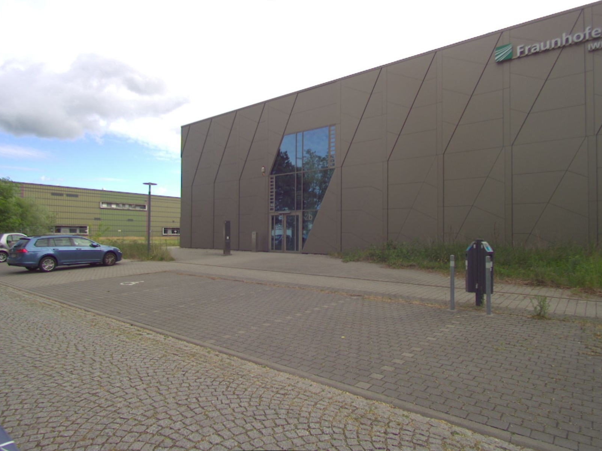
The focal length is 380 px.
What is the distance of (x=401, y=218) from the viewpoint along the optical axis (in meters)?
19.3

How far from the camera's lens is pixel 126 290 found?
10581 mm

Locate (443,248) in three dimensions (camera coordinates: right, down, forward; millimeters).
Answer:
(5713, 915, 15673)

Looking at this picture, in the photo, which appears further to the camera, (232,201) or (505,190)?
(232,201)

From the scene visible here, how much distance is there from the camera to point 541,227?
1583 centimetres

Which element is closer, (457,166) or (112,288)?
(112,288)

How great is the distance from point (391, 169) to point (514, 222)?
600 centimetres

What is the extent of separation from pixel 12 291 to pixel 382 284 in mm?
11018

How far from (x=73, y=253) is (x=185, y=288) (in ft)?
25.5

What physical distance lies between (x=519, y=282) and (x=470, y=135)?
27.9 ft

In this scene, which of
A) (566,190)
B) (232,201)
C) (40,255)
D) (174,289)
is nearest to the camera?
(174,289)

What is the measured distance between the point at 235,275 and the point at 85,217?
73.8m

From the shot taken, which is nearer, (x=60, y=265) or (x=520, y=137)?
(x=60, y=265)

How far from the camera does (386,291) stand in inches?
399

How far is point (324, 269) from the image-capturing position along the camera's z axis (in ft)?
50.4

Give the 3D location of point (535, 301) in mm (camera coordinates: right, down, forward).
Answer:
(5173, 1645, 8716)

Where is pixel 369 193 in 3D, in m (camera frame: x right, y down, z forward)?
(3.60, -1.66, 20.24)

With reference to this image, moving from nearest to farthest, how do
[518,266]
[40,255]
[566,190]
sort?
[518,266] < [40,255] < [566,190]

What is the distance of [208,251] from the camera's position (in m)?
27.5

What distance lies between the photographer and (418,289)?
34.2 feet

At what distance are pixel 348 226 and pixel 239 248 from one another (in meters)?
8.74

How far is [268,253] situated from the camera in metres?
24.4

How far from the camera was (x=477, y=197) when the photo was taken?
17217 mm
